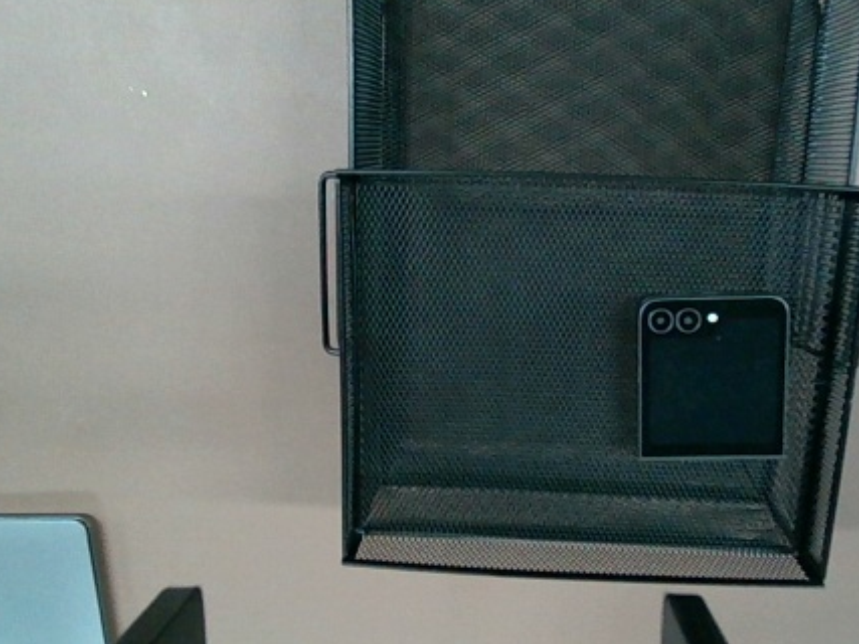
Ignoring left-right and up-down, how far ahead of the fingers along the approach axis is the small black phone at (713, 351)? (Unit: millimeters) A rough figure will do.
Approximately 215 millimeters

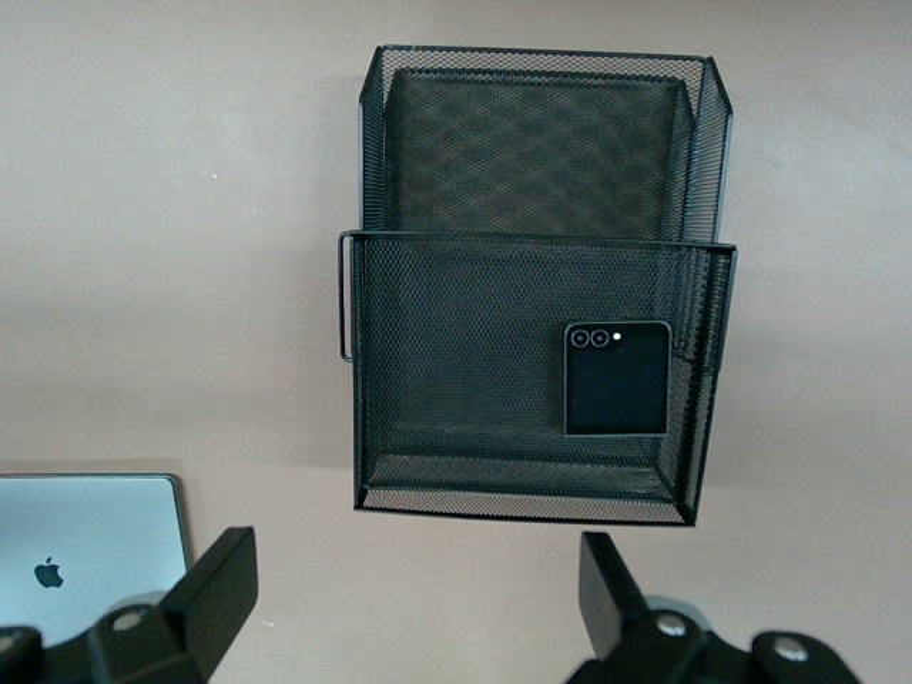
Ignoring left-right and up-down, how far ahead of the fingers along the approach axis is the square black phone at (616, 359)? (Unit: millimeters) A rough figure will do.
Approximately 216 millimeters

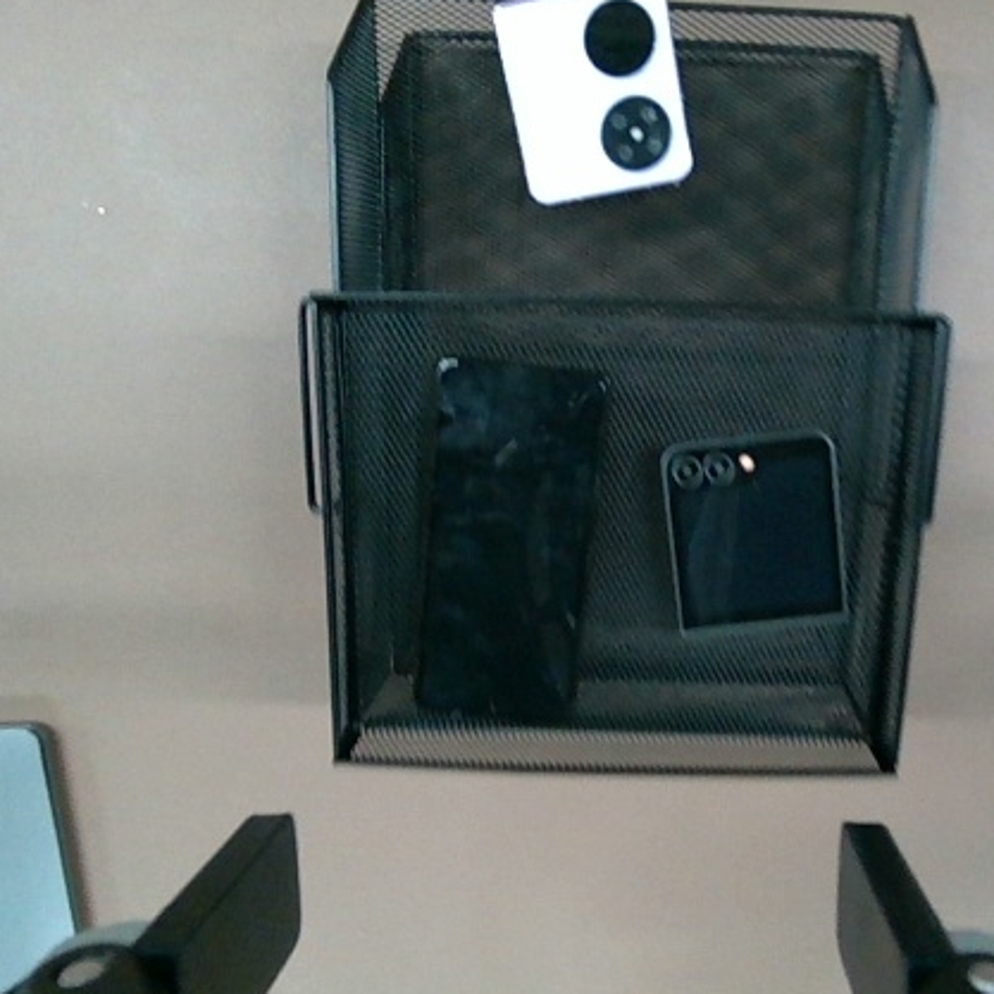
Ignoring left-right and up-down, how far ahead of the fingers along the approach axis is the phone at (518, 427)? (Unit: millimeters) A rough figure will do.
Approximately 227 millimeters

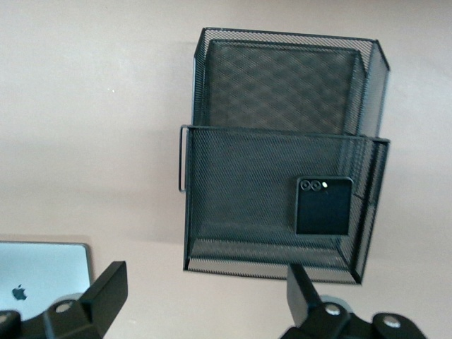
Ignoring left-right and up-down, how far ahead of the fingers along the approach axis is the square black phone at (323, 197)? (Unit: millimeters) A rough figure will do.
Approximately 192 millimeters

